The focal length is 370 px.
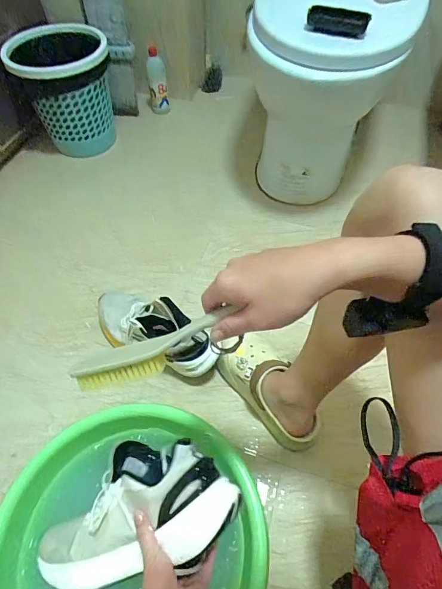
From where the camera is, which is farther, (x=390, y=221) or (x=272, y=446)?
(x=272, y=446)

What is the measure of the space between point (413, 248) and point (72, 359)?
26.56 inches

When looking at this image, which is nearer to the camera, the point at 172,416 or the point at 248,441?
the point at 172,416

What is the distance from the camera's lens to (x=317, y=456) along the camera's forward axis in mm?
660

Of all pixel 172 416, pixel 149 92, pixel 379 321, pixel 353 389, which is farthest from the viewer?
pixel 149 92

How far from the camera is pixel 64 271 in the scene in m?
0.877

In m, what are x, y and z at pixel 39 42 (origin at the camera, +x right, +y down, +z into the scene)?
(-0.488, -0.679, 0.997)

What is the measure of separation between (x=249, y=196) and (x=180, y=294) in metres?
0.356

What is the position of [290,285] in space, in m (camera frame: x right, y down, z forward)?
(0.053, -0.007, 0.283)

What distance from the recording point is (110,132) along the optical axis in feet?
3.509

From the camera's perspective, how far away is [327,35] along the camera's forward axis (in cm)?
65.4

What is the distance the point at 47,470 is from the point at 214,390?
0.312 meters

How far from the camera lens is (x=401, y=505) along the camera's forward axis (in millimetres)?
343

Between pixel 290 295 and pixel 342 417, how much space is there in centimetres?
51.2

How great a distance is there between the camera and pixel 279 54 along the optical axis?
0.667m

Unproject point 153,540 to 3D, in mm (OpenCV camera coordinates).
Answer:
(-76, 277, 417)

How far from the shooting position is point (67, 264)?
890mm

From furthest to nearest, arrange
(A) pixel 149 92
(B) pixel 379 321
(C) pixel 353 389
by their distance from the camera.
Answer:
(A) pixel 149 92
(C) pixel 353 389
(B) pixel 379 321

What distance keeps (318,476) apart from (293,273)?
19.75 inches

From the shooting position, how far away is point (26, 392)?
2.378 feet

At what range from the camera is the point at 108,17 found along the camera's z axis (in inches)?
39.90

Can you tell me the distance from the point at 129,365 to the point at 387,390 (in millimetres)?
571

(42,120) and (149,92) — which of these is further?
(149,92)
